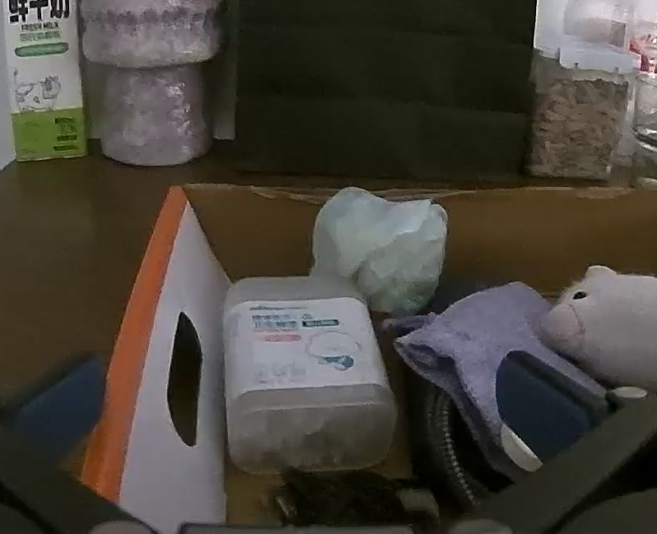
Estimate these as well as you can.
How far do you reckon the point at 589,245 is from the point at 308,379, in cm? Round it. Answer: About 21 cm, straight-line.
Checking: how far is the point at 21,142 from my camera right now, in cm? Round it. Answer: Roughly 53 cm from the viewpoint.
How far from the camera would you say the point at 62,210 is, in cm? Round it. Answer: 45 cm.
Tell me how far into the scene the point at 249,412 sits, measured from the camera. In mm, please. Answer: About 218 mm.
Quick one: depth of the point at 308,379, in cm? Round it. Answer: It's roughly 23 cm from the lens.
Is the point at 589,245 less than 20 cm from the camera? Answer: No.
